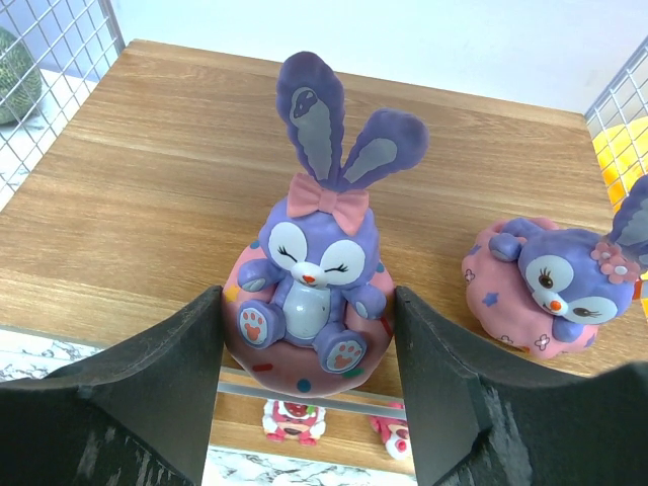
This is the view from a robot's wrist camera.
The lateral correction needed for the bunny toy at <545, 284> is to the right.
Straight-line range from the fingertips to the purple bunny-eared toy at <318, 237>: 4.1 centimeters.
